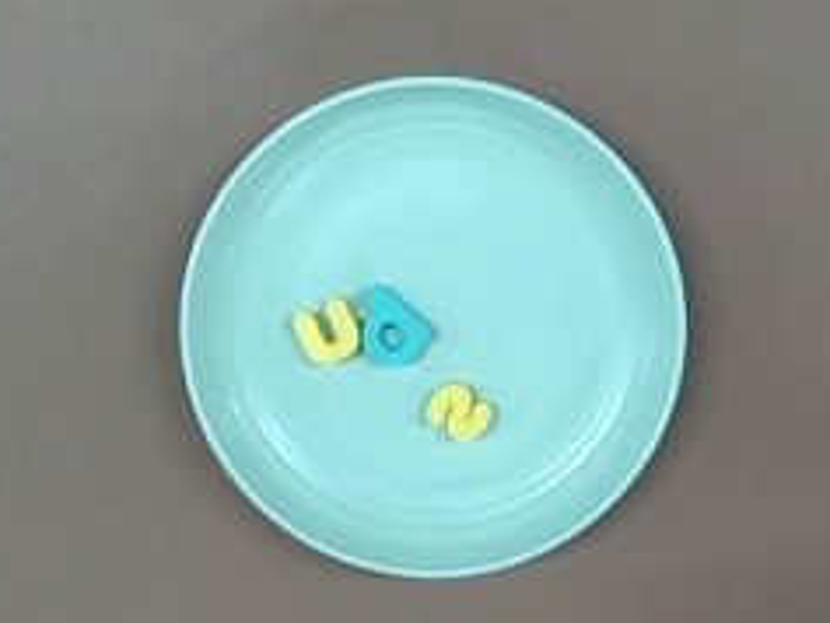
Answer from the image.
[INFO] the blue plate span across (cm): 19.7
[INFO] depth reading for the blue plate (cm): 54.0
